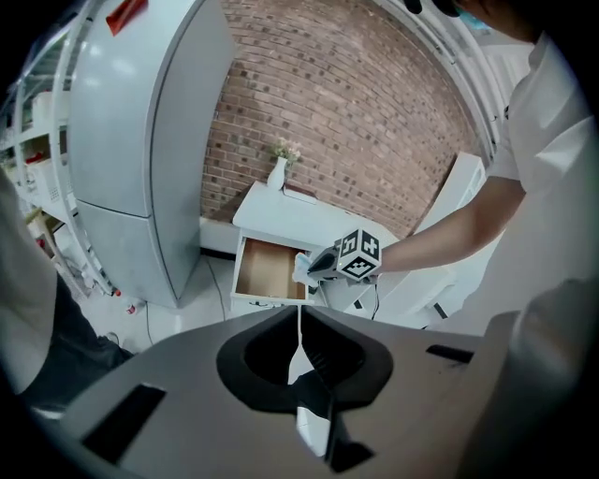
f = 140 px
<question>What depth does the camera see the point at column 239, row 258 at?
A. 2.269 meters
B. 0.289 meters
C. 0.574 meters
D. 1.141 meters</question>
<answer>C</answer>
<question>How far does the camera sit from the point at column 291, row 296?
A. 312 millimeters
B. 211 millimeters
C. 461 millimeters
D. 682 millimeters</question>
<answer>D</answer>
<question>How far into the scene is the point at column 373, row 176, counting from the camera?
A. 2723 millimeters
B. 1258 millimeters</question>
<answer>B</answer>
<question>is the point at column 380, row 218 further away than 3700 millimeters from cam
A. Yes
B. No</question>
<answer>B</answer>
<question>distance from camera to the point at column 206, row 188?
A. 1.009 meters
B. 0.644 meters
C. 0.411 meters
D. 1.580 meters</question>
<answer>A</answer>
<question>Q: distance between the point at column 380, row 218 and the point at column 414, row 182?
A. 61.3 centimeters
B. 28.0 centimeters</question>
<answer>A</answer>
